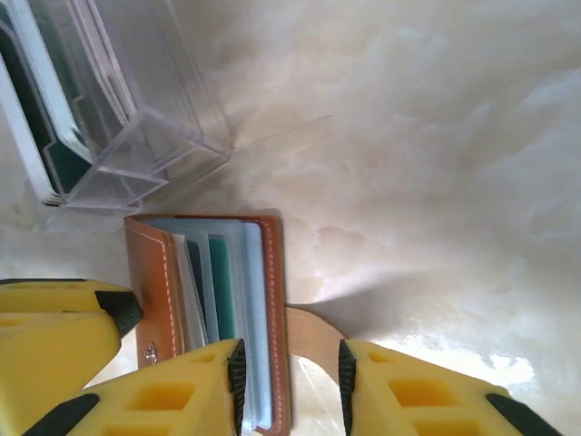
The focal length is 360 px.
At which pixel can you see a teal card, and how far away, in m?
(221,282), 0.154 m

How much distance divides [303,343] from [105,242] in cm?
13.1

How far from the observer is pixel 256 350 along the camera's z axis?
0.520 feet

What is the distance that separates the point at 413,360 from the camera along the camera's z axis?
76 mm

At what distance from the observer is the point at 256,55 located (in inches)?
5.69

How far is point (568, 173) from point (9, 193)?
12.34 inches

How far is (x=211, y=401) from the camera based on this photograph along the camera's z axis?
6.2cm

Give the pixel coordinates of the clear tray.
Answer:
(136,127)

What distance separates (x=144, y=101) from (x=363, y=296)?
0.10 meters

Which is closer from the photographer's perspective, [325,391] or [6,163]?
[325,391]

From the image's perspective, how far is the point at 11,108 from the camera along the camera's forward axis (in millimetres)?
134

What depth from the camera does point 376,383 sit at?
0.07 metres

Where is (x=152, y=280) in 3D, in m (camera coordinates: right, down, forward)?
(-0.057, 0.024, 0.147)

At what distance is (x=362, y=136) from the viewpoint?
0.427 feet

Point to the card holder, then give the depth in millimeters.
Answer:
(150,272), 148 millimeters

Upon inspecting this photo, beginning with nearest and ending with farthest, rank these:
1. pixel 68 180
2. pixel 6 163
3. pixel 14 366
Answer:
pixel 14 366
pixel 68 180
pixel 6 163

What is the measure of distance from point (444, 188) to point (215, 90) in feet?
0.34

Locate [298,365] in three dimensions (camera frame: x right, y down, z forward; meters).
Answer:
(0.003, 0.064, 0.158)

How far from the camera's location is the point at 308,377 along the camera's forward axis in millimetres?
157

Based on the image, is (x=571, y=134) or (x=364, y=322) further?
(x=364, y=322)
